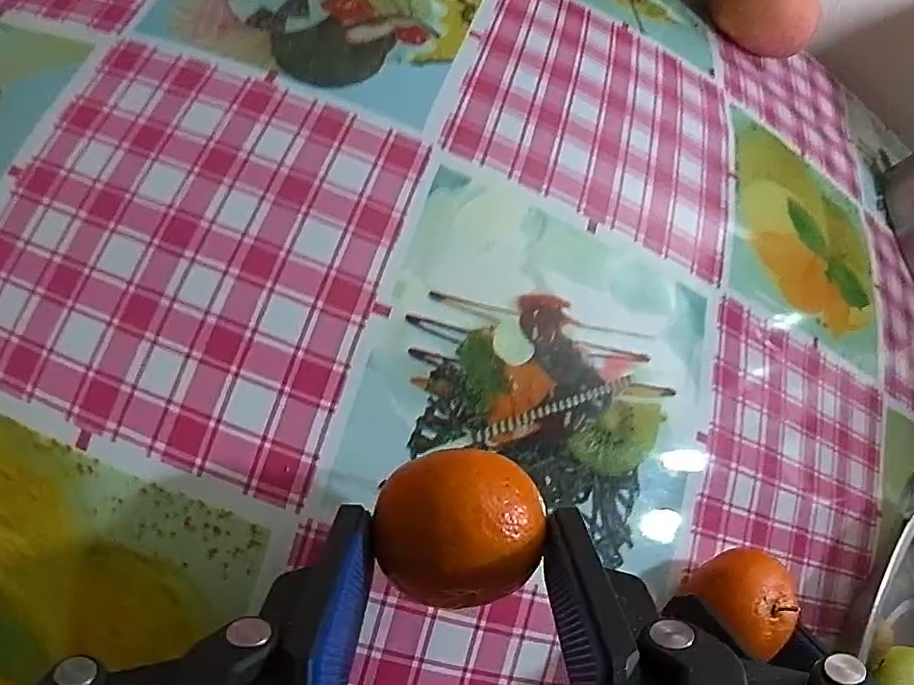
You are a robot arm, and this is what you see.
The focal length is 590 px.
Horizontal direction for moving the steel bowl located at (909,594) to the tangerine located at (460,520)? (left/right)
left

Quick check: is the tangerine located at (460,520) less than 3 in wide? Answer yes or no.
Yes

Would a robot that picked up the tangerine located at (460,520) and carried it to the steel bowl located at (909,594) need to move it farther from the camera or closer to the camera?
farther

